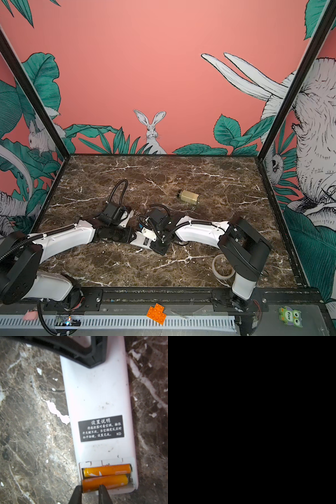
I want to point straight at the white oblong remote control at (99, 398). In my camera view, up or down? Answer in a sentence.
To point right at the white oblong remote control at (99, 398), the image-frame shift for the gripper is up.
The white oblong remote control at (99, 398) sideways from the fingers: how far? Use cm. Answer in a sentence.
In the left-right direction, the white oblong remote control at (99, 398) is displaced from the claw by 0.9 centimeters to the right.
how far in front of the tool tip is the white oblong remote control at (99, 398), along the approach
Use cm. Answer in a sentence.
Counting only the direction the gripper points, the white oblong remote control at (99, 398) is ahead of the jaw tips by 2.9 centimeters.
